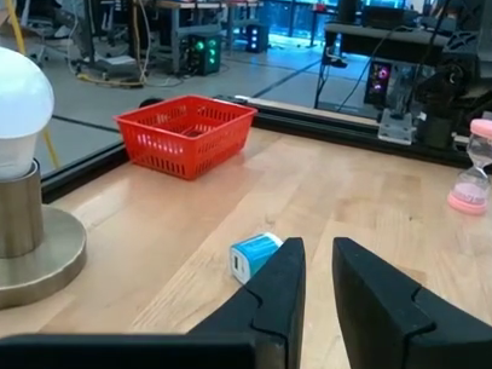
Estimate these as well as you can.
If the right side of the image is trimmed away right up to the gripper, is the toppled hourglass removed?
yes
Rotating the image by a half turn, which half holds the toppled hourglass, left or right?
left
